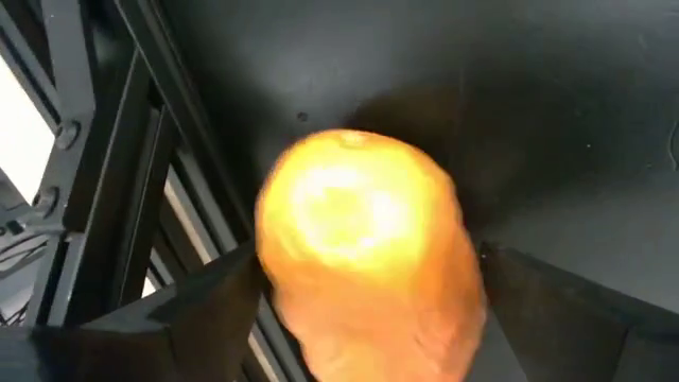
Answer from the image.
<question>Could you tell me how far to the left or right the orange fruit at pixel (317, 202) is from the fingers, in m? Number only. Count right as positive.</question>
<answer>-0.016</answer>
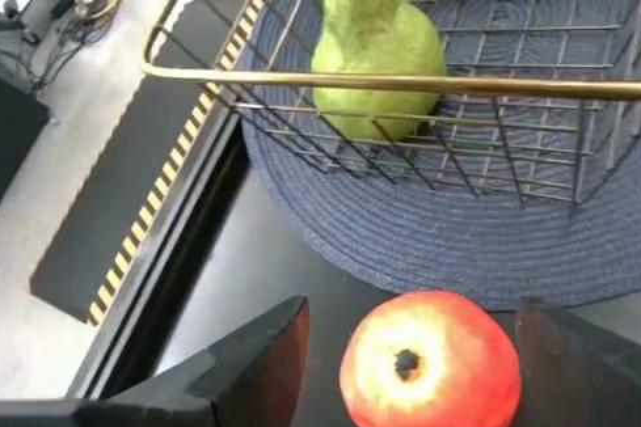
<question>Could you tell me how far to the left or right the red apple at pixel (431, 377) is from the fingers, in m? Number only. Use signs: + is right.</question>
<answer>0.010</answer>
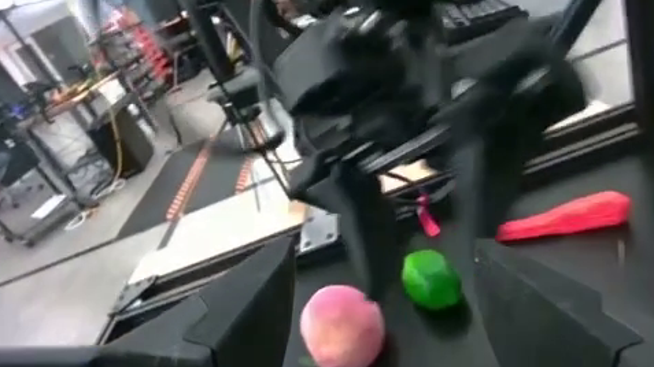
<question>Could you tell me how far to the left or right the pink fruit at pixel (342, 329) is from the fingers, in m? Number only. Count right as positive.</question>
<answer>-0.014</answer>
